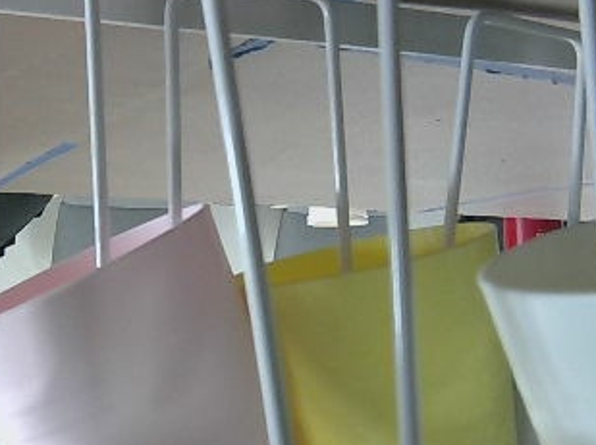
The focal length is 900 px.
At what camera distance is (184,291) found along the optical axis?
194 mm

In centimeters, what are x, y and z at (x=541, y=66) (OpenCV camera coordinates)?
(7.6, -4.9, 28.7)

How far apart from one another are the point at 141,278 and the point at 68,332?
19mm

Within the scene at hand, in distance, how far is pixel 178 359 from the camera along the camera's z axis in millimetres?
193

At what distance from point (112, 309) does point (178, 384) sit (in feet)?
0.074

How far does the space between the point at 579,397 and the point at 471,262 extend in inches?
3.19

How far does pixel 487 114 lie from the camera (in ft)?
1.417

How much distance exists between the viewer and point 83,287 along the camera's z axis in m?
0.182

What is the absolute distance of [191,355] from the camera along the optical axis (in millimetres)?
195

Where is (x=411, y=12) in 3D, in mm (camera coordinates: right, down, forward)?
(34, -63, 271)

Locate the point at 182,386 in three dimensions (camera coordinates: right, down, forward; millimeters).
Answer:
(-25, 35, 193)

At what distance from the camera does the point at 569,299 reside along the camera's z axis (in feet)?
0.456

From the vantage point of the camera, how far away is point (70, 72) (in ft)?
1.094

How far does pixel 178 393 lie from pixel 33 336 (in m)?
0.034

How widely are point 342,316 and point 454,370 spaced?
0.100 ft

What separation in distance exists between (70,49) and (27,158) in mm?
219

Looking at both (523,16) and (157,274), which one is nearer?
(157,274)

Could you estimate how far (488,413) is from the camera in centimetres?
22.9

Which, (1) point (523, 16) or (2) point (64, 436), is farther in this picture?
(1) point (523, 16)

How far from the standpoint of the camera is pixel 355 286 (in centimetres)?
21.6
